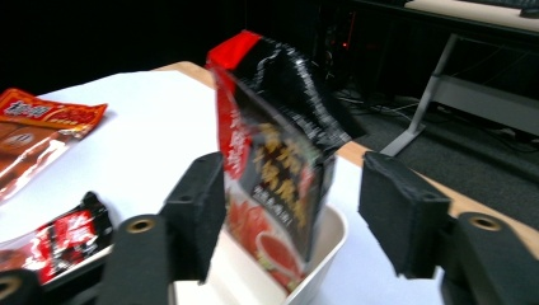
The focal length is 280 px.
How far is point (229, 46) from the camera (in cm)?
19.4
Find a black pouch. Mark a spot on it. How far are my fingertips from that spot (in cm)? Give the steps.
Where the fingertips would meet: at (290, 173), depth ~ 11.2 cm
Black pouch: at (280, 158), depth ~ 18.3 cm
Ahead = object depth - fingertip depth = 18.3 - 11.2 = 7.1 cm
Right of the fingertips ~ -0.1 cm
Down from the fingertips ~ -0.5 cm
Straight-line distance = sqrt(ahead**2 + right**2 + down**2) = sqrt(7.1**2 + (-0.1)**2 + (-0.5)**2) = 7.1 cm
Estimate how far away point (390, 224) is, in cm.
8.1
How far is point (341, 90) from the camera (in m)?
2.07
